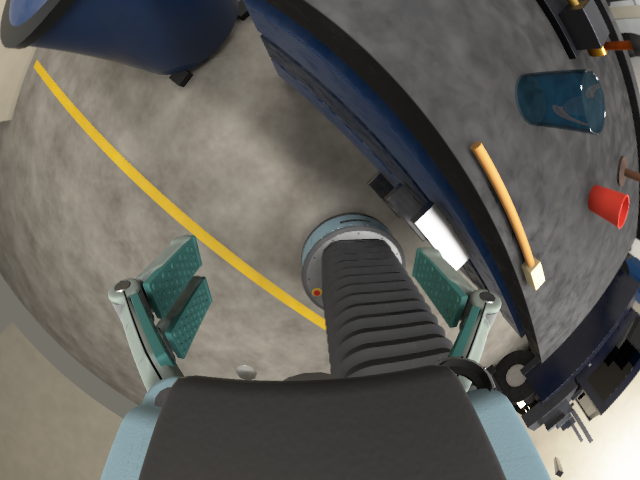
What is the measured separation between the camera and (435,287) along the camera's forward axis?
0.11 metres

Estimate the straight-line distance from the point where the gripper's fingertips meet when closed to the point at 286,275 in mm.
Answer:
1276

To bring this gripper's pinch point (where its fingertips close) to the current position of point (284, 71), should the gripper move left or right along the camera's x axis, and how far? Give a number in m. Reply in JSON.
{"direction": "left", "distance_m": 0.094}

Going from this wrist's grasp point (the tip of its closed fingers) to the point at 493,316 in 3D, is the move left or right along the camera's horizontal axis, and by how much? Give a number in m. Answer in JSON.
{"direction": "right", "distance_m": 0.077}

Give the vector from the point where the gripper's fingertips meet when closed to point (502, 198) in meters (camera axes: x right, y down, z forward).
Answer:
(0.243, -0.069, 0.122)

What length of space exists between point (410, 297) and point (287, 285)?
2.841 ft

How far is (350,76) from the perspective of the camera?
0.973 ft

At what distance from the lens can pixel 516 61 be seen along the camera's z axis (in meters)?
0.19

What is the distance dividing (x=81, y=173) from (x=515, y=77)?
1.99m

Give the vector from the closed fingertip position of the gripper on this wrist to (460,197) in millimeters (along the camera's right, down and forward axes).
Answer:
(228, -82, 208)

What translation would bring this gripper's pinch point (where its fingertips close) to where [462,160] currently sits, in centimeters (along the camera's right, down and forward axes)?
(17.6, -10.9, 11.5)

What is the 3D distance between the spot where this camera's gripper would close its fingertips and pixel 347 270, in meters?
0.70

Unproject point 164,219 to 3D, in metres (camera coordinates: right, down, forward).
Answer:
(-0.881, -0.116, 1.192)

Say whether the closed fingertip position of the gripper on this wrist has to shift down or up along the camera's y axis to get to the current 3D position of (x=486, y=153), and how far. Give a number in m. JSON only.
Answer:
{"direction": "up", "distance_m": 0.116}

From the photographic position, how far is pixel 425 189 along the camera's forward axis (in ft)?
1.54

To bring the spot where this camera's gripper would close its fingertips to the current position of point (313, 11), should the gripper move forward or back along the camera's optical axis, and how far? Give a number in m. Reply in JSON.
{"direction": "forward", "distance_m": 0.048}

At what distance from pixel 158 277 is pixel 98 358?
328.1 centimetres

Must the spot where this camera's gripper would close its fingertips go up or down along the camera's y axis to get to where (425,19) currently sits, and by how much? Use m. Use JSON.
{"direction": "up", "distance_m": 0.261}

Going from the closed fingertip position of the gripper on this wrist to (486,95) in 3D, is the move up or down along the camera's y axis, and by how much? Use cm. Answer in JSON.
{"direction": "up", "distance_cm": 19.1}

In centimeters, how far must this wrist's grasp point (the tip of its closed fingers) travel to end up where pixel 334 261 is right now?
78.6
